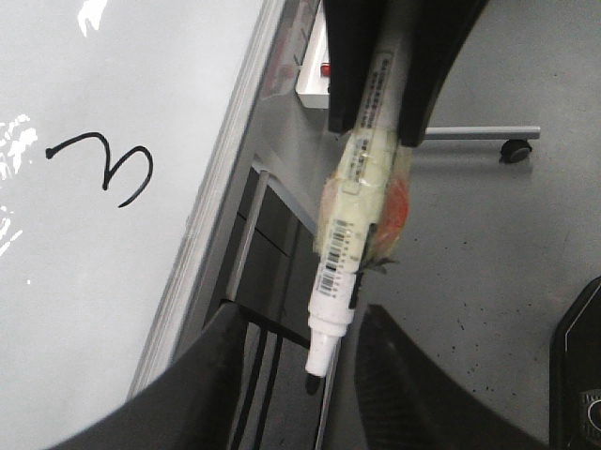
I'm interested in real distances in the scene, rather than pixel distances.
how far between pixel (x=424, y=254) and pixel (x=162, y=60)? Approximately 37.3 in.
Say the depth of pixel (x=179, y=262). 12.3 in or so.
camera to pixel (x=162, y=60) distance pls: Depth: 12.9 in.
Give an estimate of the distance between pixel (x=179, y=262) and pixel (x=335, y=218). Somewhere around 7.9 in.
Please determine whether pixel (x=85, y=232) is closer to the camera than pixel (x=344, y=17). no
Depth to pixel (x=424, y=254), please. The depth is 45.4 in.
